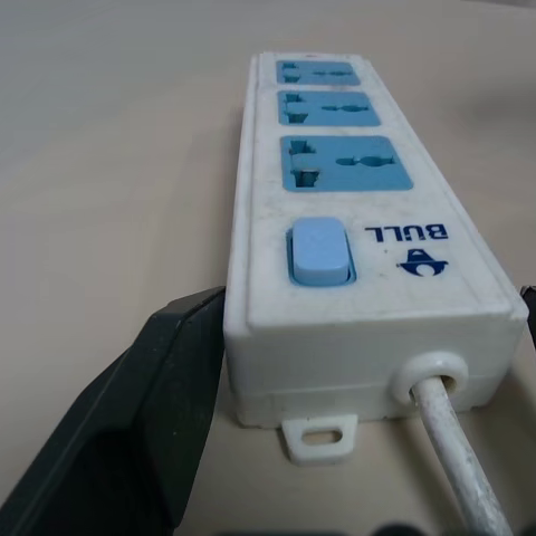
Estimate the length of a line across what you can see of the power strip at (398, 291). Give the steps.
True span ≈ 5.7 cm
Endpoints: (228, 278), (524, 302)
Apparent span = √((524 - 228)² + (302 - 278)²) = 297 px
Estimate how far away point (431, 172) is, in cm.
12.0
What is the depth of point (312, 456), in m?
0.09
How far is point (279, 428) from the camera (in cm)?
9.4
